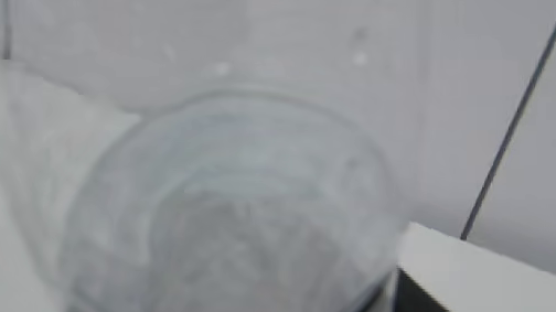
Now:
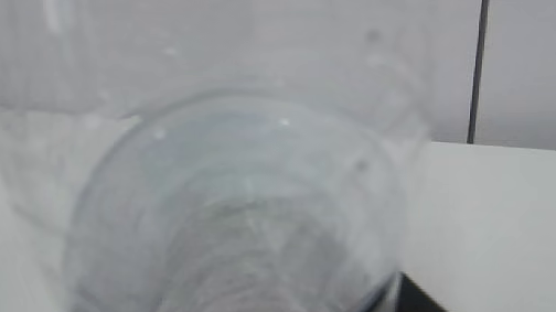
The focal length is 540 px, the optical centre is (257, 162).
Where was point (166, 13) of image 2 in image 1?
[226, 51]
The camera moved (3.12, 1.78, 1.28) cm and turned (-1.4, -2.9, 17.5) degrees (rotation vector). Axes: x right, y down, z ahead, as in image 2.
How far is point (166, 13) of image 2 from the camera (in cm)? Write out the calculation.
Same point in image 1: (226, 51)
Lens distortion: small
With the camera's turn undone = (226, 51) rotated by (1.4, 2.9, -17.5) degrees = (219, 48)
Disparity in x = 219 − 166 = 53 px
Pixels from centre = 219 − 257 = -38 px
Depth = (focal length × move right − pixels from centre × move ahead) ÷ disparity = (540 × 3.12 − (-38) × 1.28) ÷ 53 = (1684.8 − (-48.64)) ÷ 53 = 1733.44 ÷ 53 = 32.7 cm
